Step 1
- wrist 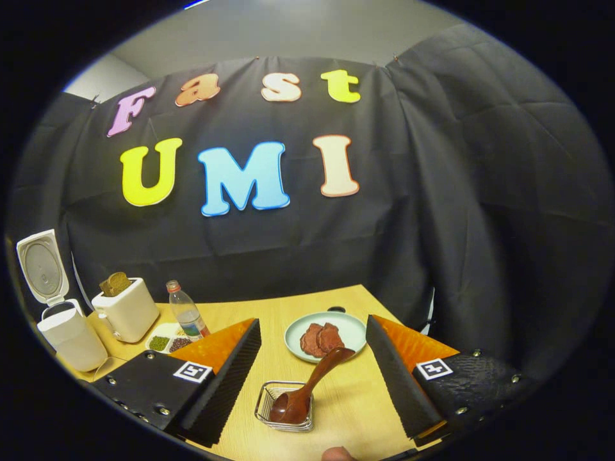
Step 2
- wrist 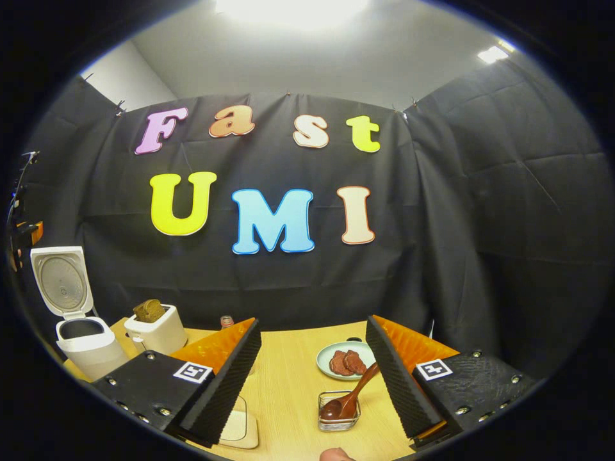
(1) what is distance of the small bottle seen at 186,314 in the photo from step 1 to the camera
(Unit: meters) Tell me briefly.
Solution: Its depth is about 0.357 metres.
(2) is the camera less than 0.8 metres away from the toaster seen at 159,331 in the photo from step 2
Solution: Yes.
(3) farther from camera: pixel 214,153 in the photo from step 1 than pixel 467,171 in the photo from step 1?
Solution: Yes.
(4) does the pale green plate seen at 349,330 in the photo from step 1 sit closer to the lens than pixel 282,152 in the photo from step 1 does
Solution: Yes.
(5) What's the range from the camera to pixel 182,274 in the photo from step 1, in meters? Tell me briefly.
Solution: I'd estimate 0.731 metres.
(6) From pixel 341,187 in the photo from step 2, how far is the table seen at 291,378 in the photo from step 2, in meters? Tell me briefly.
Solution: Close to 0.879 metres.
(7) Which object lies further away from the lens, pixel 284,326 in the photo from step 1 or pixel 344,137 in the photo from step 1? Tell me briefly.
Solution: That would be pixel 344,137 in the photo from step 1.
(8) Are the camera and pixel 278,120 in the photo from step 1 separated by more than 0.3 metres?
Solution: Yes.
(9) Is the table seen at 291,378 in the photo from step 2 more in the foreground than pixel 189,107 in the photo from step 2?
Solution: Yes.
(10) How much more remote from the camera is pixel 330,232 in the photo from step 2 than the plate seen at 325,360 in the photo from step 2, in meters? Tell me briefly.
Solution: Approximately 0.411 metres.
